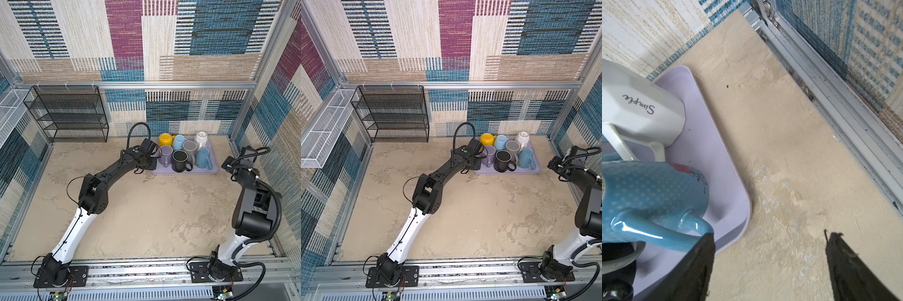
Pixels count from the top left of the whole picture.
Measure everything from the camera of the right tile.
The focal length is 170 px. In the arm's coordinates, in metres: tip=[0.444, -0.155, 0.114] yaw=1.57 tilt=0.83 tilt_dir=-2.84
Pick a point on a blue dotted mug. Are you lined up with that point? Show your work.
Blue dotted mug: pixel (637, 192)
Going straight down, the gripper lands at: (796, 226)
Offset right in the image ≈ -0.116 m
Offset up in the image ≈ 0.030 m
Image right, in the arm's axes = (cos(yaw), sin(yaw)) = (cos(1.57), sin(1.57)) = (0.001, 1.000)
Image up, in the arm's axes = (-sin(yaw), cos(yaw)) = (-1.000, 0.001)
Move = offset right × image right + offset up × image up = -0.116 × (0.001, 1.000) + 0.030 × (-1.000, 0.001) = (-0.030, -0.116) m
New position = tip + move = (0.444, -0.155) + (-0.030, -0.116) = (0.414, -0.271) m
Length of the move = √((-0.030)² + (-0.116)²) = 0.120 m
Lined up (within 0.02 m)? 0.120 ≥ 0.02, so no
